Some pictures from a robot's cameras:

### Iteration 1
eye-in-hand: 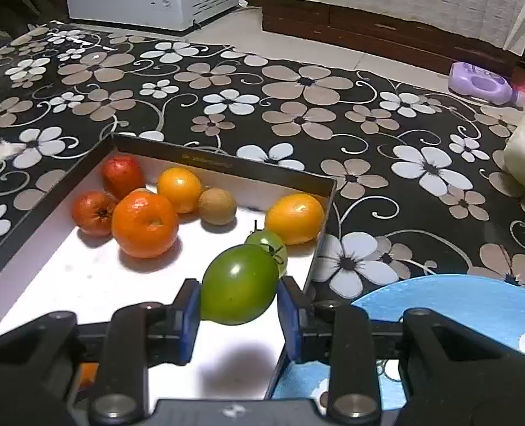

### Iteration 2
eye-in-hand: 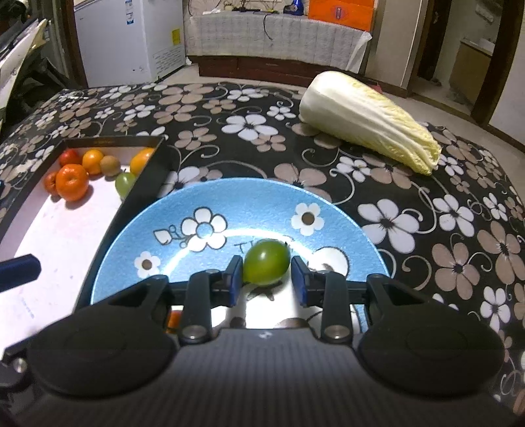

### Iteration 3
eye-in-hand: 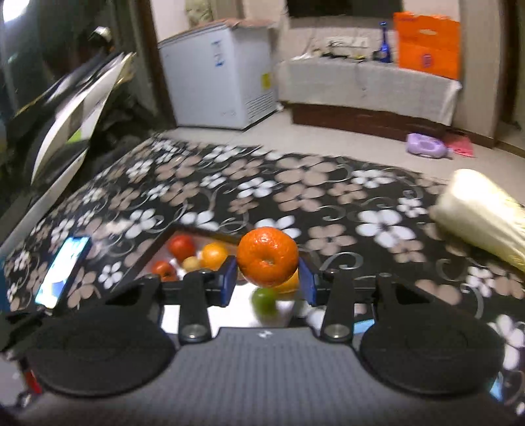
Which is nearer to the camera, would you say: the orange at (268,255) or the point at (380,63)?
orange at (268,255)
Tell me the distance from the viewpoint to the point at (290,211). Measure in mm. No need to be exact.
341
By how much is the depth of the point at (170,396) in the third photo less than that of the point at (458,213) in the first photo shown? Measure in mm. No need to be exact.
270
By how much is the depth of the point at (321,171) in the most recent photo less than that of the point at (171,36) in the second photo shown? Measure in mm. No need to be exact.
1118
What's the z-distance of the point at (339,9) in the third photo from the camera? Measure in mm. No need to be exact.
1367
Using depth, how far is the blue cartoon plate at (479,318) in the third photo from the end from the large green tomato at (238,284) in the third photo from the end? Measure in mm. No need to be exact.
158
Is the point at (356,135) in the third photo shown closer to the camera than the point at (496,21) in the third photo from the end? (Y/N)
N.
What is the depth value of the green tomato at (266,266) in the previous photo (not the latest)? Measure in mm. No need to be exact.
134
